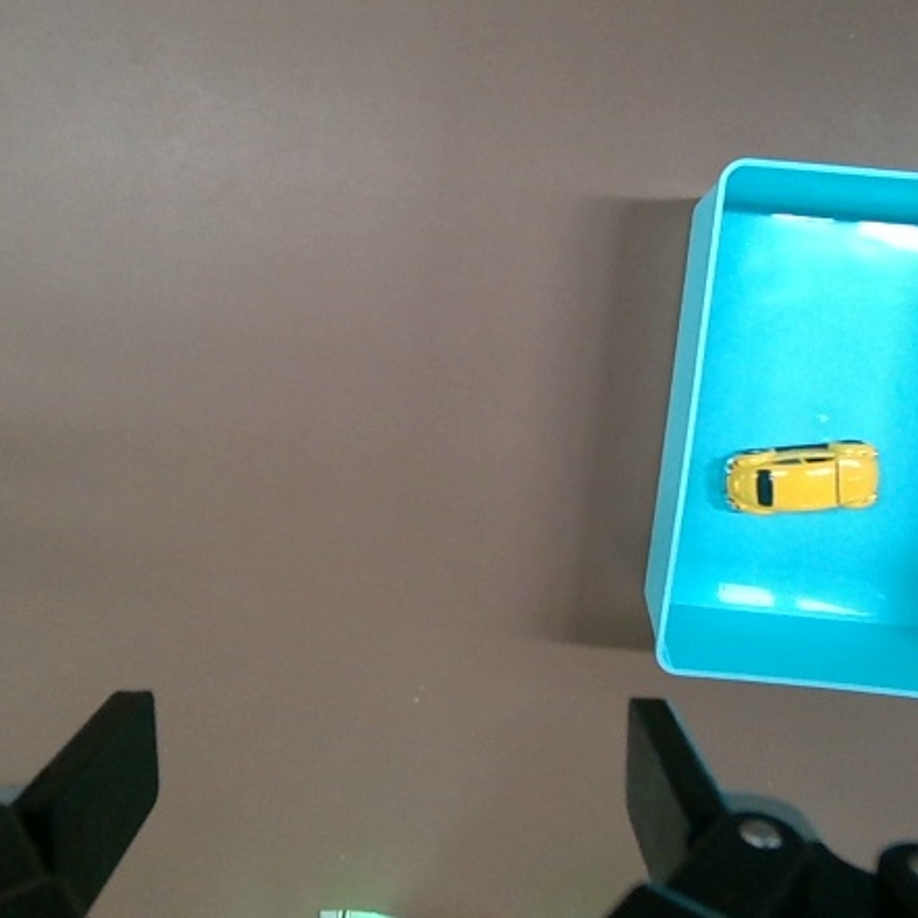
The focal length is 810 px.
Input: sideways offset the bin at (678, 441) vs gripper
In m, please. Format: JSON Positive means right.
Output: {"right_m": 0.162}
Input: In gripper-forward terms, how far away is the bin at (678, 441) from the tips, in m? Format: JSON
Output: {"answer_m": 0.364}
